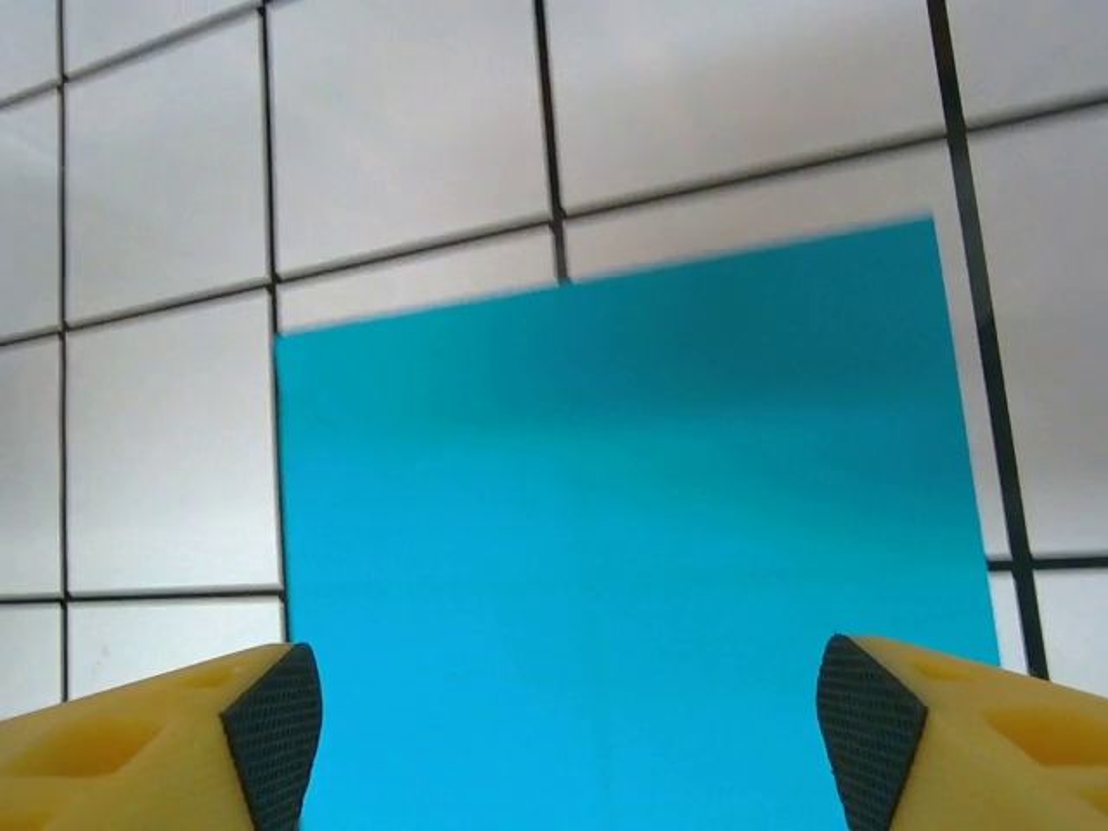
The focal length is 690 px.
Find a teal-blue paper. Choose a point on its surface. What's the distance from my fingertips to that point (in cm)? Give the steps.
Where the fingertips would meet: at (568, 675), depth ≈ 9.3 cm
Teal-blue paper: at (591, 515), depth ≈ 18.2 cm
Ahead = object depth - fingertip depth = 18.2 - 9.3 = 8.9 cm
Right of the fingertips ≈ 0.8 cm
Down from the fingertips ≈ -1.0 cm
Total distance = √(ahead² + right² + down²) = √(8.9² + 0.8² + (-1.0)²) = 9.0 cm
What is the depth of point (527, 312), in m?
0.193
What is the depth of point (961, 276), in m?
0.156
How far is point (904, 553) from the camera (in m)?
0.157
